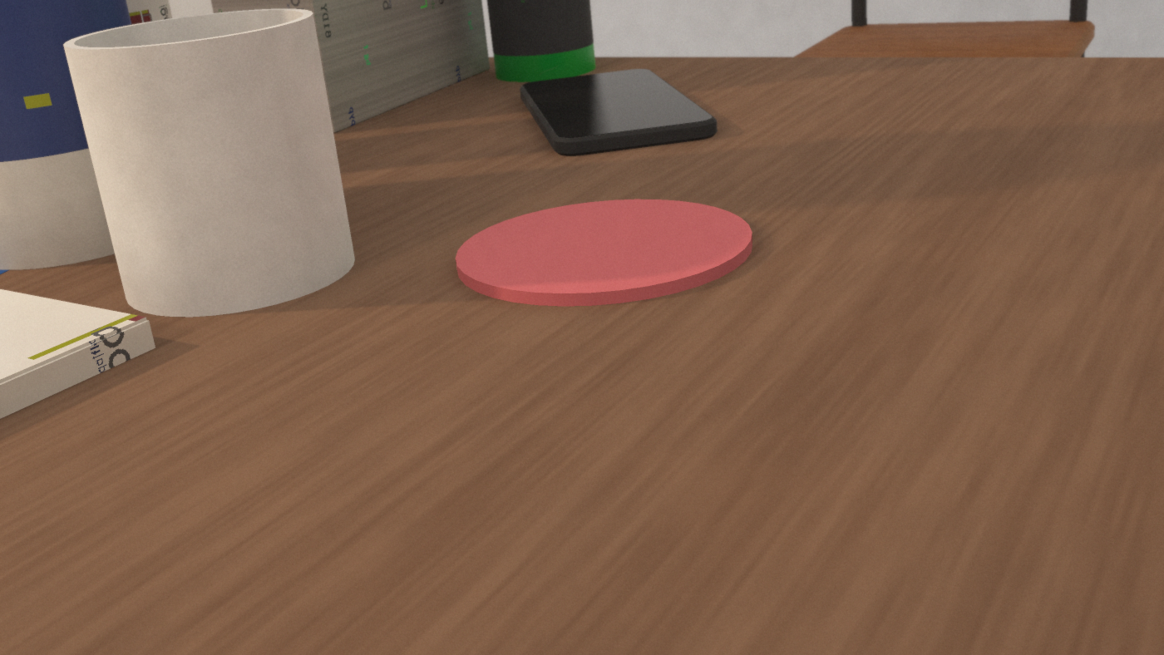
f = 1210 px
1. 100 millimetres wide hole, the mug pass or not
Options: Yes | No
Yes
2. Which sits closer to the camera, the coaster or the phone at 614,112, in this frame?
Options: the coaster | the phone
the coaster
